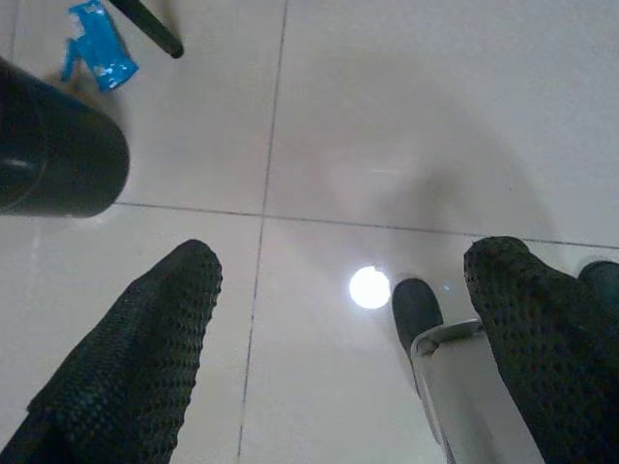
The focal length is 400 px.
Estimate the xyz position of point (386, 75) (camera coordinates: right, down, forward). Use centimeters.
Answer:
(11.6, -24.3, 60.3)

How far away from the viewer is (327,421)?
0.600 m

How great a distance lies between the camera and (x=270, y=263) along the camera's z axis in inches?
24.43

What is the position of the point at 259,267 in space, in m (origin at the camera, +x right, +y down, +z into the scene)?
(-0.082, 0.055, 0.620)

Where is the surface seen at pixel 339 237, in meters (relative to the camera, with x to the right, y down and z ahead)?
(0.044, 0.007, 0.608)

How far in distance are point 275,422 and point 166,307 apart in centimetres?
61.4

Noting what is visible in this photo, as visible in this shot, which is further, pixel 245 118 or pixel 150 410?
pixel 245 118

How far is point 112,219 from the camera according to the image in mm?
656

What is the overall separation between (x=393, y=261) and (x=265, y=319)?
8.65 inches

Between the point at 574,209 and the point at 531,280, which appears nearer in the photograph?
the point at 531,280

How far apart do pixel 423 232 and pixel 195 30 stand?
1.599 feet

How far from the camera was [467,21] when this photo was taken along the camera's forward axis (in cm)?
59.3

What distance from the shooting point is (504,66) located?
0.588 metres

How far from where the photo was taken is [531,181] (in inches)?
22.93

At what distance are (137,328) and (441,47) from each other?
0.652 m

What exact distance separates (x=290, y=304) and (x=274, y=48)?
1.333ft

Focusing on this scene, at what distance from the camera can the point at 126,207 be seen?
651 mm

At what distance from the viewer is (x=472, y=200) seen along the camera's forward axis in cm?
59.0

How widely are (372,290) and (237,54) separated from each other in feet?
1.415

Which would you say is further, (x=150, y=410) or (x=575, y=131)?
(x=575, y=131)

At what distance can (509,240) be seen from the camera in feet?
0.306
